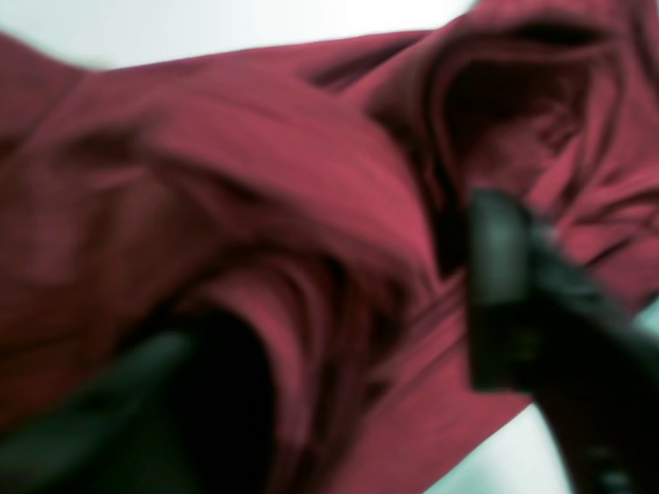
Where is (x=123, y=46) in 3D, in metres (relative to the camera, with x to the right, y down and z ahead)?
(-0.065, -0.065, 0.172)

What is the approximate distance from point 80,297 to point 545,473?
19.7 cm

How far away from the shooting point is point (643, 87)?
25.3 cm

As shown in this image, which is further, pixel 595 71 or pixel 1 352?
pixel 595 71

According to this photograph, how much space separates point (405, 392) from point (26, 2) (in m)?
0.17

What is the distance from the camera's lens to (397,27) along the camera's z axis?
21.1cm

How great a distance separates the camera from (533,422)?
204mm

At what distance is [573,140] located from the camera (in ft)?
0.71

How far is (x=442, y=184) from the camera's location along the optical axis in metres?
0.19

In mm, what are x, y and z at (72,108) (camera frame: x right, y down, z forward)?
(-69, -38, 149)

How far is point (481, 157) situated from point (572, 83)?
70mm

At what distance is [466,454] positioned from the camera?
0.19m

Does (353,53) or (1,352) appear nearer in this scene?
(1,352)

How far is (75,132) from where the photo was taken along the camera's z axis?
0.15 meters

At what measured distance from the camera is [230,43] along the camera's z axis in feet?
0.61

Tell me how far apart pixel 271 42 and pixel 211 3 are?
2.3cm

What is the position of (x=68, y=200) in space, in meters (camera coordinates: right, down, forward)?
(-0.067, -0.012, 0.142)

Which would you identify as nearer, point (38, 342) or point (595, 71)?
point (38, 342)

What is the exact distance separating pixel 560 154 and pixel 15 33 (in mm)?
207

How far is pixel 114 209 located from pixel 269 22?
0.317 feet

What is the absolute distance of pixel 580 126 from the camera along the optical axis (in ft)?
0.71
